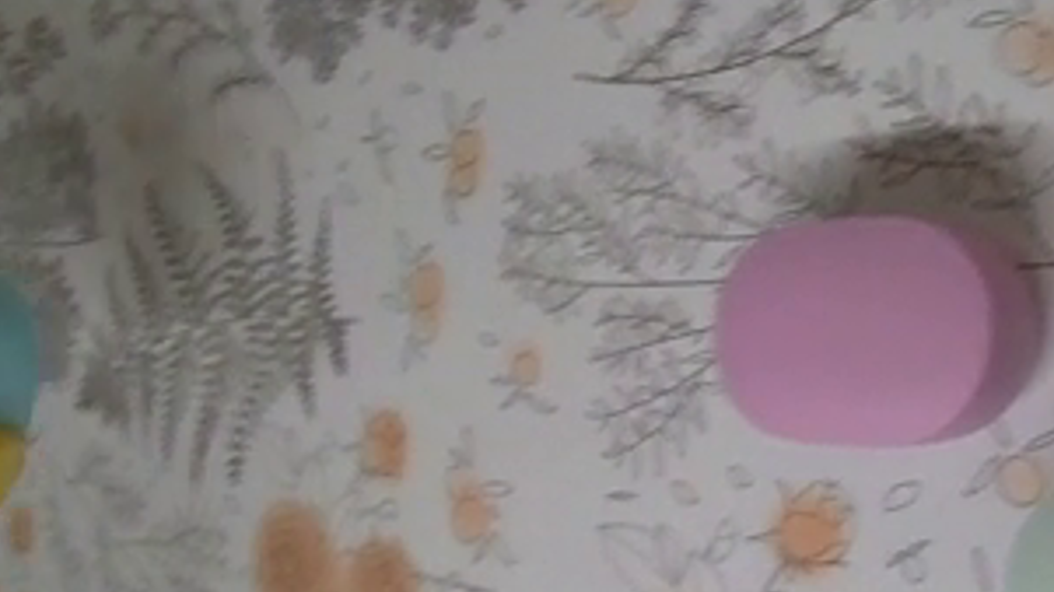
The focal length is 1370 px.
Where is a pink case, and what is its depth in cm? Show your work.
Position in the image: (870, 331)
Opposite edges: (716, 332), (1041, 332)
Size in pixels = 1041 − 716 = 325 px
Physical size ≈ 6.0 cm
Distance from the camera = focal length × physical size / size in pixels = 1370 × 6.0 / 325 = 25.3 cm
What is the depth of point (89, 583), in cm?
47.3
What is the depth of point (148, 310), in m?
0.439
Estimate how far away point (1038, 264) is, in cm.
24.4
